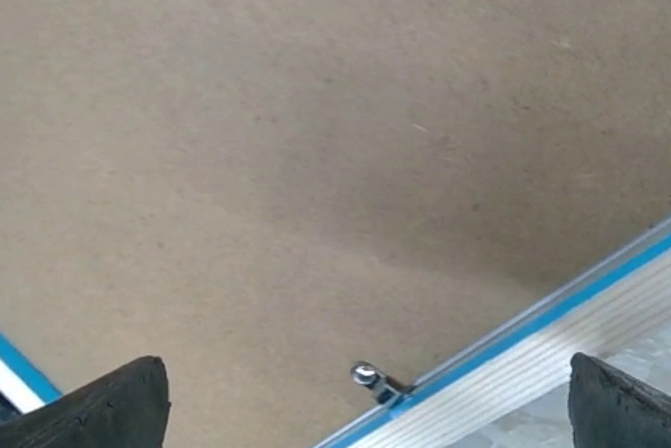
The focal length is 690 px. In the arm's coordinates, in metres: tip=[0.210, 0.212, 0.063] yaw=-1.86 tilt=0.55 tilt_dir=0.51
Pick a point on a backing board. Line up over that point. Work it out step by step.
Backing board: at (261, 112)
Spot straight below the gripper: (432, 286)
Gap right in the image: about -0.050 m
Gap up in the image: about 0.042 m
Image right, in the arm's axes = (cos(yaw), sin(yaw)) = (cos(-1.86), sin(-1.86)) = (-0.285, -0.958)
Image up, in the arm's axes = (-sin(yaw), cos(yaw)) = (0.958, -0.285)
Move = gap right * image right + gap up * image up = -0.050 * (-0.285, -0.958) + 0.042 * (0.958, -0.285) = (0.054, 0.036) m
Goal = tip + move = (0.210, 0.212) + (0.054, 0.036) = (0.264, 0.248) m
Length of the move = sqrt(0.054^2 + 0.036^2) = 0.065 m
Lined up before the move (within 0.02 m)? 0.065 >= 0.02, so no
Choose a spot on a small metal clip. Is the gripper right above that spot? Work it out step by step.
Small metal clip: at (387, 387)
Spot straight below the gripper: (432, 286)
Gap right in the image: about -0.012 m
Gap up in the image: about -0.035 m
Image right, in the arm's axes = (cos(yaw), sin(yaw)) = (cos(-1.86), sin(-1.86)) = (-0.285, -0.958)
Image up, in the arm's axes = (-sin(yaw), cos(yaw)) = (0.958, -0.285)
Move = gap right * image right + gap up * image up = -0.012 * (-0.285, -0.958) + (-0.035) * (0.958, -0.285) = (-0.030, 0.021) m
Goal = tip + move = (0.210, 0.212) + (-0.030, 0.021) = (0.180, 0.233) m
Length of the move = sqrt((-0.030)^2 + 0.021^2) = 0.037 m
Lined up (within 0.02 m)? 0.037 >= 0.02, so no
